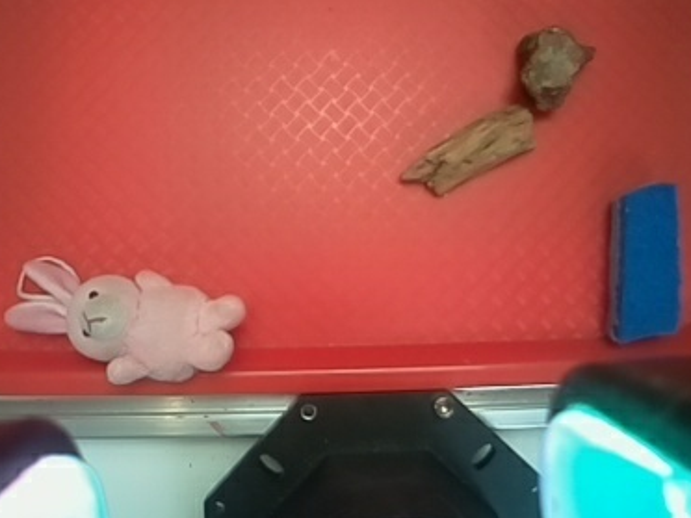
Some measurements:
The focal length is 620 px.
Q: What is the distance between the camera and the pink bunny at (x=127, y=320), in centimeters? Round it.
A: That's 25cm.
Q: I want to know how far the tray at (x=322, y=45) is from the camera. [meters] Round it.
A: Estimated at 0.29m.
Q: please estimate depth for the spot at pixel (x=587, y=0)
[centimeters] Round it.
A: 29cm from the camera.
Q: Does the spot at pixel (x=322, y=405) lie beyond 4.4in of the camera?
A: Yes
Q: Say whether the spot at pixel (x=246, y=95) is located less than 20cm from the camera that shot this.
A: No
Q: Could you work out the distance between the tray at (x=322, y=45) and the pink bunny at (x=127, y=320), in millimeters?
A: ~154mm
